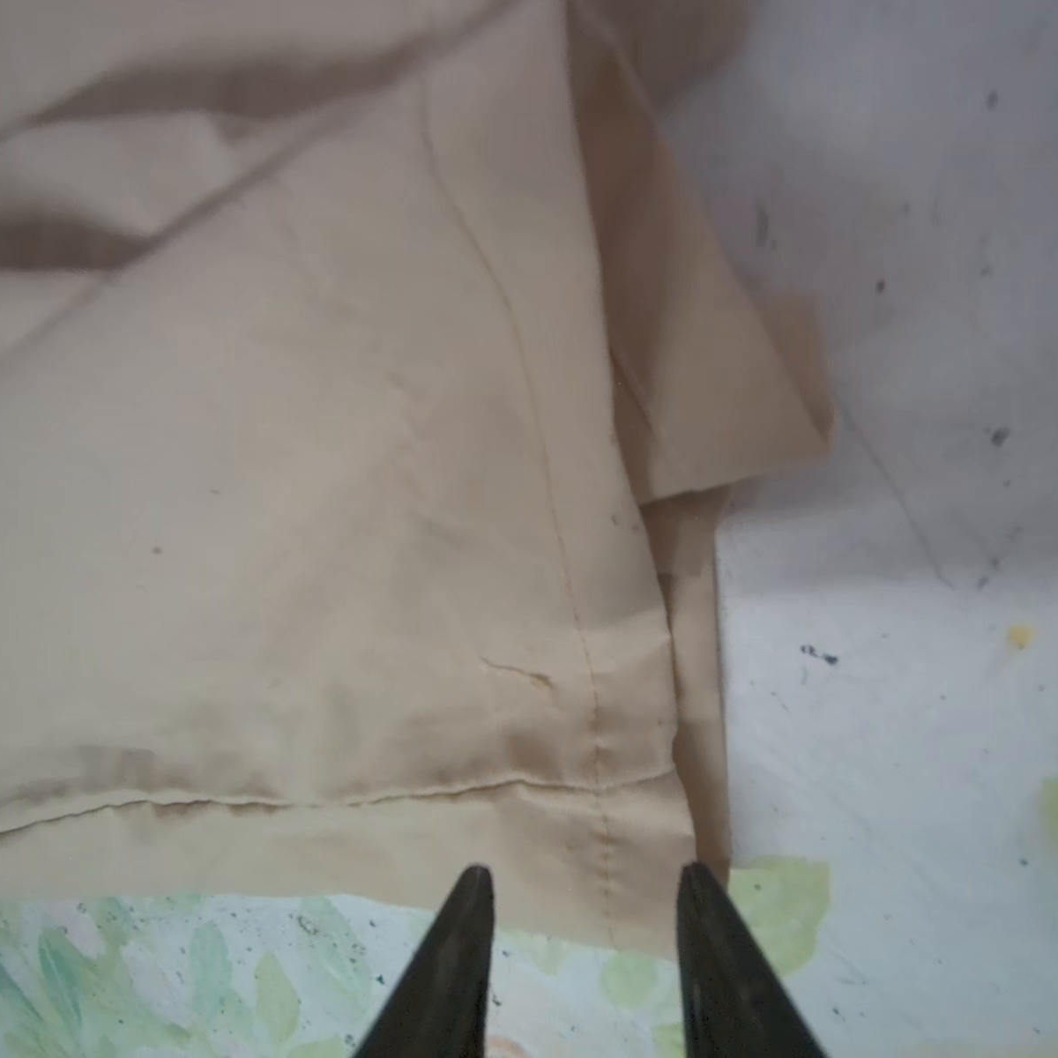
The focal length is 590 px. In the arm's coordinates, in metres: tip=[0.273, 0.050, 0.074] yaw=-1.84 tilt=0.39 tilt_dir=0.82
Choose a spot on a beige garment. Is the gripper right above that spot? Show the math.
Beige garment: at (222, 600)
Going straight down, the gripper lands at: (655, 716)
Offset right in the picture ≈ -0.109 m
Offset up in the picture ≈ 0.022 m
Picture right, in the arm's axes = (cos(yaw), sin(yaw)) = (cos(-1.84), sin(-1.84)) = (-0.266, -0.964)
Picture up, in the arm's axes = (-sin(yaw), cos(yaw)) = (0.964, -0.266)
Move = offset right · picture right + offset up · picture up = -0.109 · (-0.266, -0.964) + 0.022 · (0.964, -0.266) = (0.050, 0.099) m
Goal = tip + move = (0.273, 0.050) + (0.050, 0.099) = (0.323, 0.149) m
Length of the move = √(0.050² + 0.099²) = 0.111 m
Lined up (within 0.02 m)? 0.111 ≥ 0.02, so no
